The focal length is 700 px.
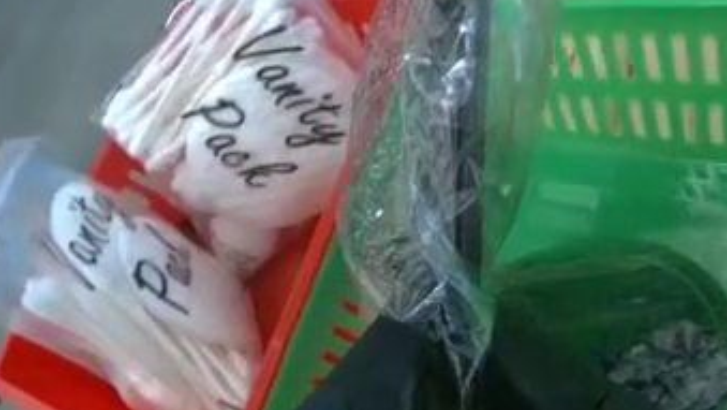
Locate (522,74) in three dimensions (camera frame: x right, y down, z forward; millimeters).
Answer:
(22, -18, 97)

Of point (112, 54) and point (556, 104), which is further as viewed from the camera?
point (112, 54)

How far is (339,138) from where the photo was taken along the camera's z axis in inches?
8.68

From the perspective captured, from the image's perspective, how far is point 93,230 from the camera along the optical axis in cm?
20.5

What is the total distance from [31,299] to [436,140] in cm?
12.6

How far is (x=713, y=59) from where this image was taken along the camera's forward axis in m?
0.164

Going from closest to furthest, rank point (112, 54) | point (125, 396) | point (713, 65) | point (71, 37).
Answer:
1. point (713, 65)
2. point (125, 396)
3. point (112, 54)
4. point (71, 37)

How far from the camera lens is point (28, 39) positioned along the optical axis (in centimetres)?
240.0

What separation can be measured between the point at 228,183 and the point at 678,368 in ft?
0.473

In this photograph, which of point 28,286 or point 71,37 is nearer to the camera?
point 28,286

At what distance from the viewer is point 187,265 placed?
8.56 inches

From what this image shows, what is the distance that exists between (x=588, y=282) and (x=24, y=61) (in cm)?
251.7

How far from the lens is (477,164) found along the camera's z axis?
0.297ft

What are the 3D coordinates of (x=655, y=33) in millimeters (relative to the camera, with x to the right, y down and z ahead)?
(71, -42, 166)

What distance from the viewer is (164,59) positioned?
22.6 centimetres

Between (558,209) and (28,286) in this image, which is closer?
(28,286)

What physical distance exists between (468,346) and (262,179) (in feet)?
0.482

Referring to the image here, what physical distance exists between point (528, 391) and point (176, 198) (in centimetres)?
18.5

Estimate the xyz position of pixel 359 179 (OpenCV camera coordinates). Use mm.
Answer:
(-1, -4, 101)

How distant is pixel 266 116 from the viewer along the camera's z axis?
0.215 metres

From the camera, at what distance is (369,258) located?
96mm

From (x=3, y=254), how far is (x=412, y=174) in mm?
131

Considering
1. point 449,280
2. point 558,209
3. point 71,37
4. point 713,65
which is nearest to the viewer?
point 449,280
